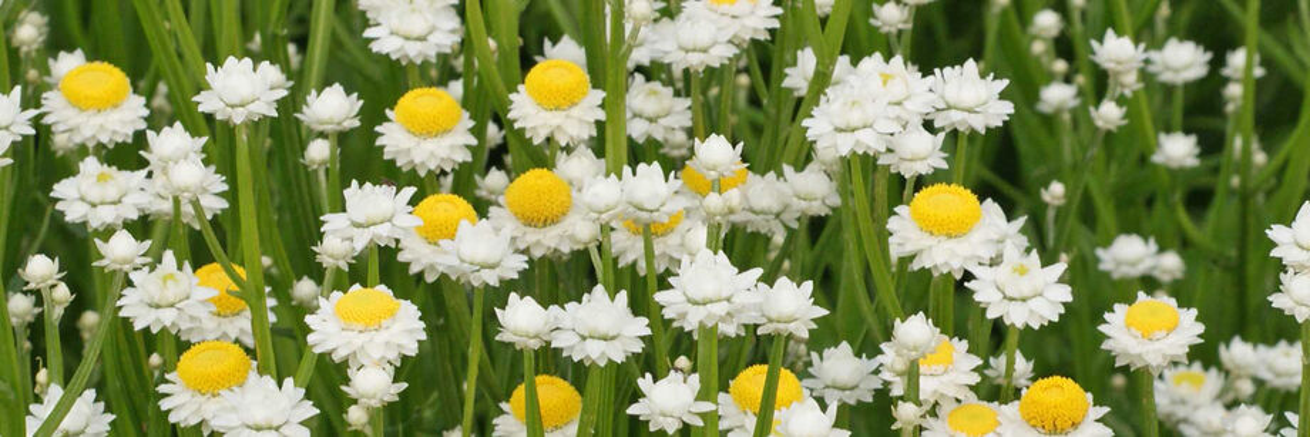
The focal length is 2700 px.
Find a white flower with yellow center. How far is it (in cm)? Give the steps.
Pixel: (947, 229)
Opposite edges: (887, 229), (1008, 224)
Size in the image = √((1008 − 887)² + (229 − 224)²) = 121 px
Real size ≈ 1.9 cm
Distance from the camera = focal length × real size / size in the image = 2700 × 1.9 / 121 = 42.4 cm
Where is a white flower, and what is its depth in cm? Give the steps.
Pixel: (600, 328)
Opposite edges: (551, 333), (648, 326)
Size in the image = √((648 − 551)² + (333 − 326)²) = 97 px
Real size ≈ 1.4 cm
Distance from the camera = focal length × real size / size in the image = 2700 × 1.4 / 97 = 39.0 cm
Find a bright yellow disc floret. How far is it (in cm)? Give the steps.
Pixel: (755, 389)
Opposite edges: (728, 389), (802, 390)
Size in the image = √((802 − 728)² + (390 − 389)²) = 74 px
Real size ≈ 1.1 cm
Distance from the camera = focal length × real size / size in the image = 2700 × 1.1 / 74 = 40.1 cm
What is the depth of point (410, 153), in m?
0.44
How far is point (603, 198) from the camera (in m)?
0.40
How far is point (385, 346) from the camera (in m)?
0.39
